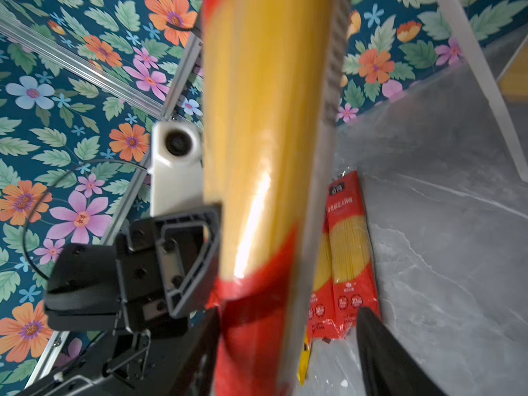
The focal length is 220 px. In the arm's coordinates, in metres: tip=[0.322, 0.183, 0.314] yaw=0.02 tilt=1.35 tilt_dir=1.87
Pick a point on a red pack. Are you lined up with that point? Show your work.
Red pack: pixel (351, 248)
Spot straight below the gripper: (504, 370)
Gap right in the picture ~ -0.126 m
Gap up in the picture ~ 0.181 m
Picture right, in the arm's axes = (cos(yaw), sin(yaw)) = (cos(0.02), sin(0.02)) = (1.000, 0.020)
Picture up, in the arm's axes = (-sin(yaw), cos(yaw)) = (-0.020, 1.000)
Move = gap right * picture right + gap up * picture up = -0.126 * (1.000, 0.020) + 0.181 * (-0.020, 1.000) = (-0.130, 0.178) m
New position = tip + move = (0.322, 0.183) + (-0.130, 0.178) = (0.192, 0.361) m
Length of the move = sqrt((-0.130)**2 + 0.178**2) = 0.220 m
Lined up (within 0.02 m)? 0.220 >= 0.02, so no
